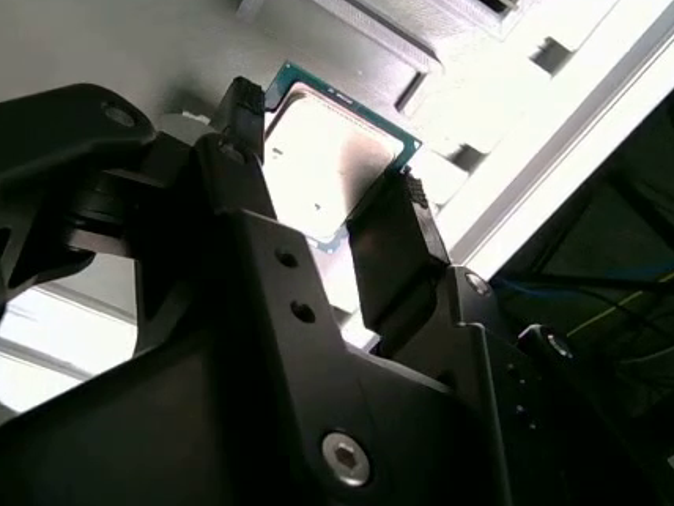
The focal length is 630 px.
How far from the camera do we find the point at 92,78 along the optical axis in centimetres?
17.9

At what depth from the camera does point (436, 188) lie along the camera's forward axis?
22.4cm

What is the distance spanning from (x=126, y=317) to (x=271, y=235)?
170mm

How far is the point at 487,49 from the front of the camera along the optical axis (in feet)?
0.641

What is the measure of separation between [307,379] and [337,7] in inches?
4.85

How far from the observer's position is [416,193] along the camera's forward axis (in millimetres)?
157

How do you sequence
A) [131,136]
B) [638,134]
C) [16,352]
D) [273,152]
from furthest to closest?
[638,134], [16,352], [273,152], [131,136]

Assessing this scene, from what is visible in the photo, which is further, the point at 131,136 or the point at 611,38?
the point at 611,38

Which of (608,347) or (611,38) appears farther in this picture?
(608,347)

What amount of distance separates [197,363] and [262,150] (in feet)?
0.197

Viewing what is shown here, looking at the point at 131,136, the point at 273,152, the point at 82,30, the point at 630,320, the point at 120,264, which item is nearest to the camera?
the point at 131,136

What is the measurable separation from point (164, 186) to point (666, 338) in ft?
5.112

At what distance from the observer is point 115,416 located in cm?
6.4

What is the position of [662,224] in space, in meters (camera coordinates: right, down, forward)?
(0.522, -0.045, 1.061)

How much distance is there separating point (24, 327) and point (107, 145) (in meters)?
0.172

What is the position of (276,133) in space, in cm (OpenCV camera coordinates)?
(-1.4, -2.8, 14.8)

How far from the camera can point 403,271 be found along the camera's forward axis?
143 mm

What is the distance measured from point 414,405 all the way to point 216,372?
1.20 inches

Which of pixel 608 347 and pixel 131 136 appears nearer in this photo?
pixel 131 136

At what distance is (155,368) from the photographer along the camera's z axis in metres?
0.073

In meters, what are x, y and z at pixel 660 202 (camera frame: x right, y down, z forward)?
(0.609, -0.094, 1.246)

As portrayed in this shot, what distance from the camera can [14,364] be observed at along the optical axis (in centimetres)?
24.8

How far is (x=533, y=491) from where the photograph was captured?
80 millimetres
